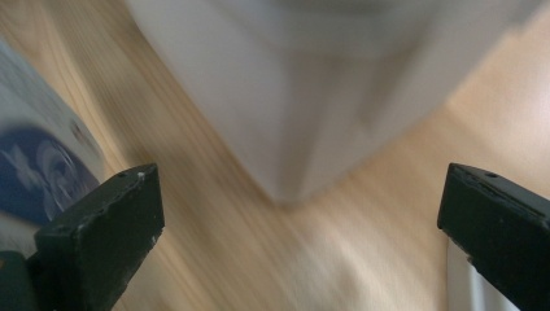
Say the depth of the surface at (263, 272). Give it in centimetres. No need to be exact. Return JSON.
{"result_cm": 14}

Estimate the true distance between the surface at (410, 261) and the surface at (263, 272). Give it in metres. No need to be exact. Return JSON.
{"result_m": 0.08}

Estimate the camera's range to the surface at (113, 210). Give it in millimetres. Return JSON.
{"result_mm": 63}

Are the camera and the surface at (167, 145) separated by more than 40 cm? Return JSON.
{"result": false}

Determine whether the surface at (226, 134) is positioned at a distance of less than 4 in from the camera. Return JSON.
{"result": false}

